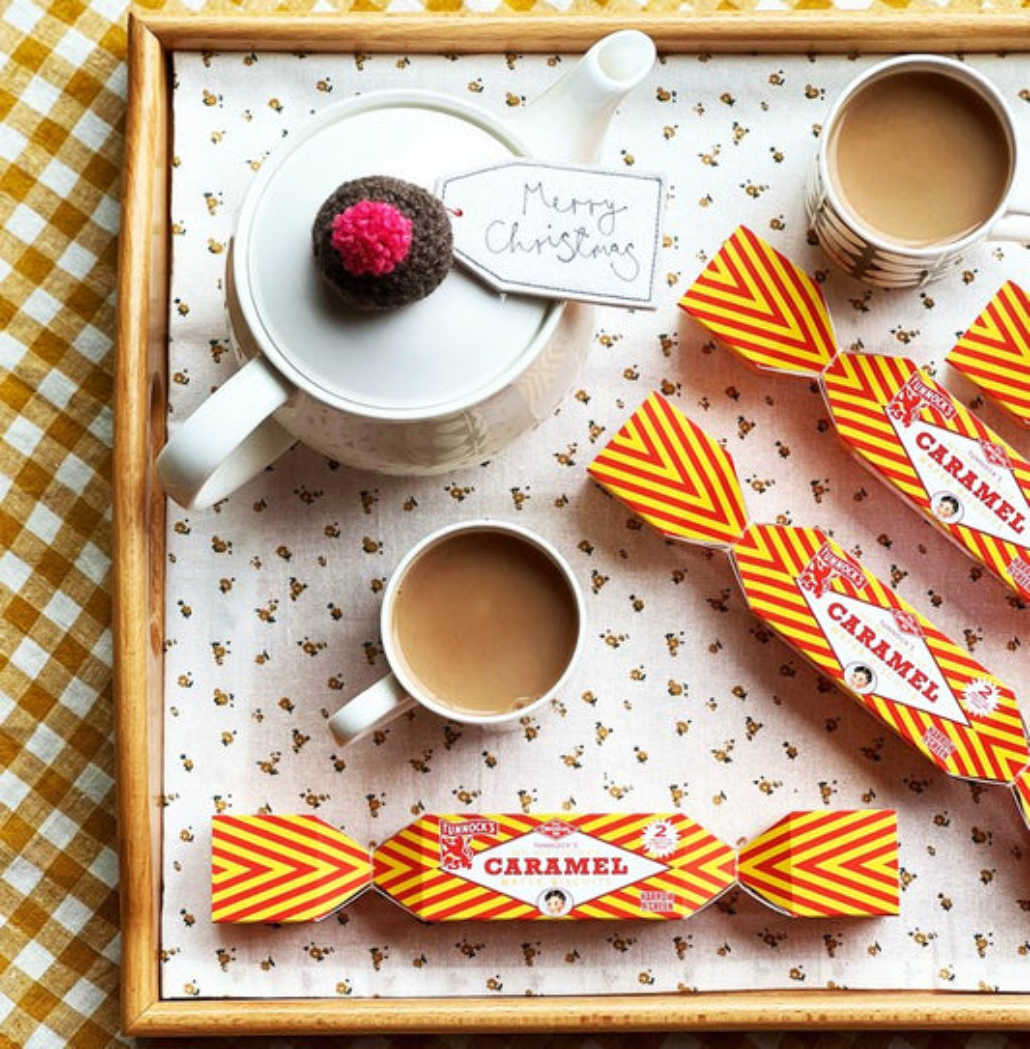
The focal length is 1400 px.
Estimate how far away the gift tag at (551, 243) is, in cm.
72.9
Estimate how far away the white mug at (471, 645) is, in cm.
87.1
